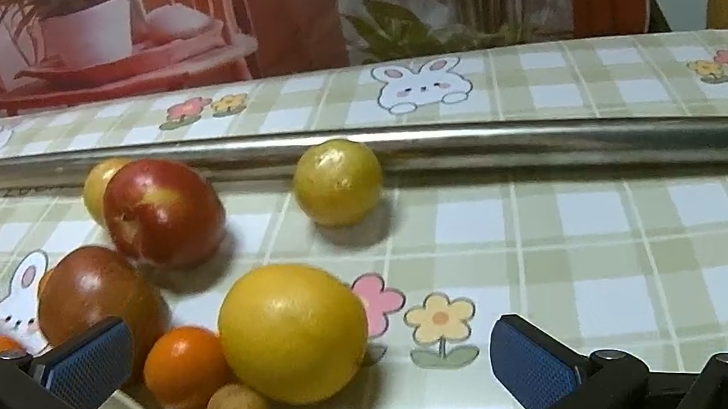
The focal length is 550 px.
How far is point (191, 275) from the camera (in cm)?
31.1
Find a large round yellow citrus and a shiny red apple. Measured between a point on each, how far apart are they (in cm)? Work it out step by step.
Large round yellow citrus: pixel (290, 322), depth ≈ 20.7 cm
Shiny red apple: pixel (163, 212), depth ≈ 28.4 cm
Gap in the image plane ≈ 8.1 cm
Depth gap = 28.4 − 20.7 = 7.7 cm
Straight-line distance = √(gap in the image plane² + depth gap²) = √(8.1² + 7.7²) = 11.2 cm
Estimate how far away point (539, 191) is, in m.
0.298
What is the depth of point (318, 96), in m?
0.447
